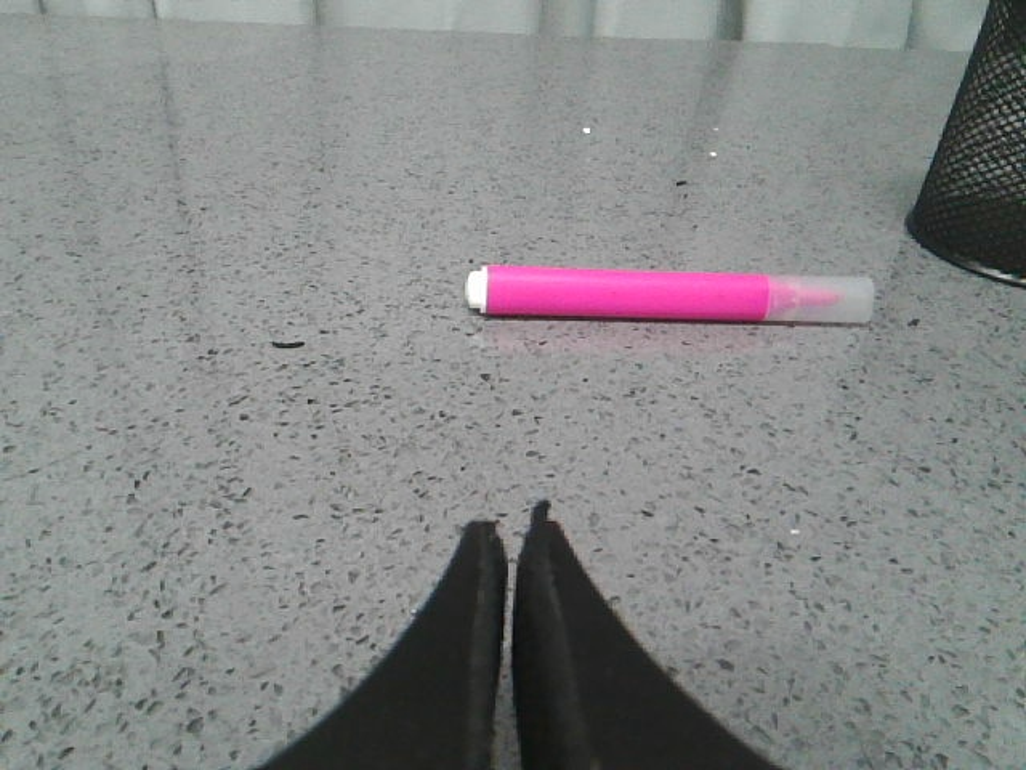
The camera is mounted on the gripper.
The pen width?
1.5 centimetres

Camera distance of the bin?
30.0 centimetres

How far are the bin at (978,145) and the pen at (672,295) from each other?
14.5 centimetres

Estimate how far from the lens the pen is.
25.3 centimetres

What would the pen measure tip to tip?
13.4 centimetres

